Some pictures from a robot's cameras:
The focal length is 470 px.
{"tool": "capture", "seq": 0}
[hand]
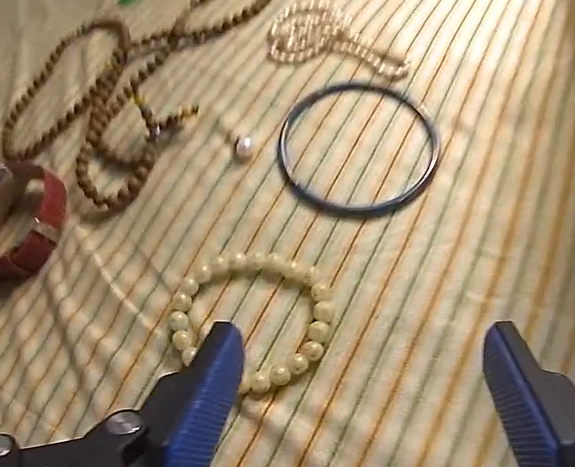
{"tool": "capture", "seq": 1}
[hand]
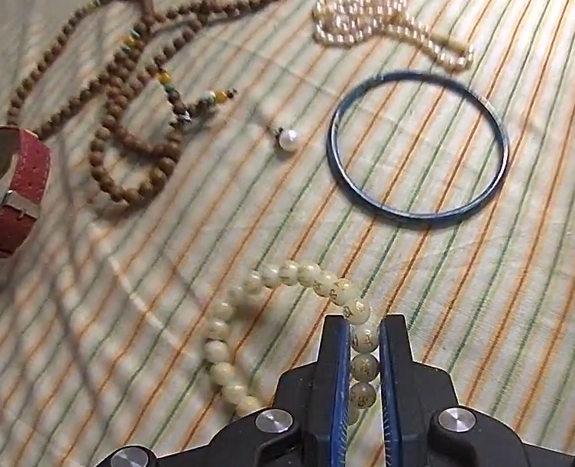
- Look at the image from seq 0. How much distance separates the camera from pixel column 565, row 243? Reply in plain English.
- Roughly 0.166m.
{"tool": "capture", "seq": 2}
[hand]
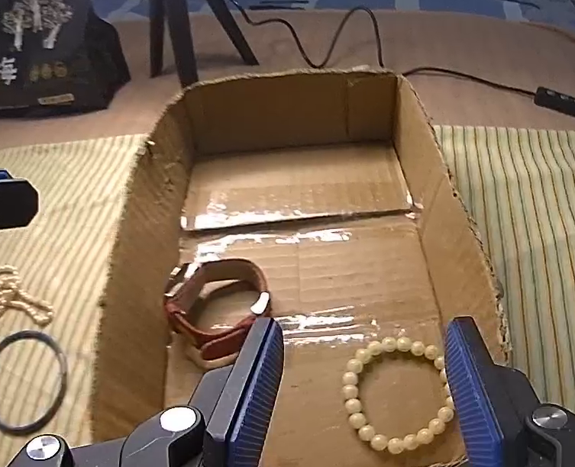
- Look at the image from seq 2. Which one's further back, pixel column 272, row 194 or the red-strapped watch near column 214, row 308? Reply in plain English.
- Pixel column 272, row 194 is the more distant one.
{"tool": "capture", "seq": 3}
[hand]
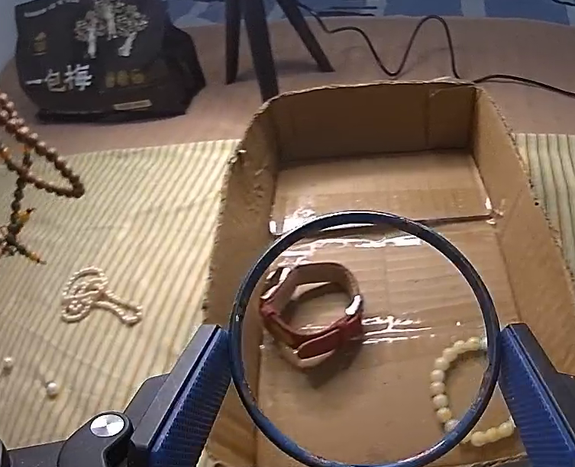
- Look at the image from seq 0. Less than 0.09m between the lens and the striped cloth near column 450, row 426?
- no
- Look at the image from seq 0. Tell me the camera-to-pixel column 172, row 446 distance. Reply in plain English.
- About 0.074m from the camera.
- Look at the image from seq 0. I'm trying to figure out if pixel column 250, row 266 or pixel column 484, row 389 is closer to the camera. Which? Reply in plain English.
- Pretty sure it's pixel column 484, row 389.
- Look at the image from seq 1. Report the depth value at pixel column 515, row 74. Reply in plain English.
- Maybe 0.179m.
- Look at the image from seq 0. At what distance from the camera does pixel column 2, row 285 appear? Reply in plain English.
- Depth: 0.209m.
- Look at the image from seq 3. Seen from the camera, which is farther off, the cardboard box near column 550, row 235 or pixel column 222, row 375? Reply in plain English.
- The farther one is the cardboard box near column 550, row 235.
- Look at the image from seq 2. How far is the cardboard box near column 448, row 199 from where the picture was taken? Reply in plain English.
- Roughly 0.244m.
